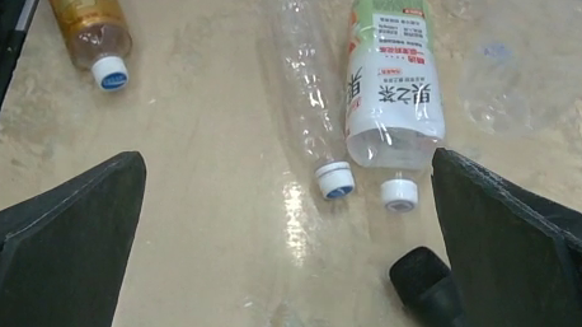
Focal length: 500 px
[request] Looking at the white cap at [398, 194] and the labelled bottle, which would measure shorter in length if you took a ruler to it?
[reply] the white cap
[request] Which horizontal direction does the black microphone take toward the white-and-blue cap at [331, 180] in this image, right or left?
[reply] left
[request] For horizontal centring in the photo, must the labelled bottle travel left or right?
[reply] left
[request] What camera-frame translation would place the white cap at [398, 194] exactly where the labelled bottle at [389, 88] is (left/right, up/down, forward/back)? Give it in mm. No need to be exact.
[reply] left 1 millimeter, up 85 millimeters, forward 34 millimeters
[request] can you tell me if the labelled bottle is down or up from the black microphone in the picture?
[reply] up
